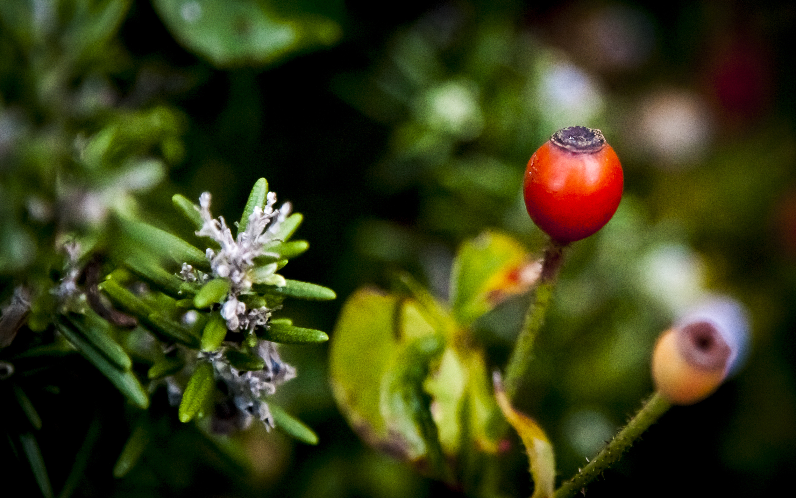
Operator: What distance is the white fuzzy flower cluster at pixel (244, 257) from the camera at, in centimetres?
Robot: 10.9
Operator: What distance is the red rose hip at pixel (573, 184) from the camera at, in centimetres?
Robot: 11.2
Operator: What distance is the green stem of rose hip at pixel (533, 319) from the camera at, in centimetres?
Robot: 12.6
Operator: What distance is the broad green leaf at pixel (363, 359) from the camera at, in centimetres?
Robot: 14.7
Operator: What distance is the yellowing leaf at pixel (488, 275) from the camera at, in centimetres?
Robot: 15.0
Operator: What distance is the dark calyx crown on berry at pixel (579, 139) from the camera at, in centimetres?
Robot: 11.3
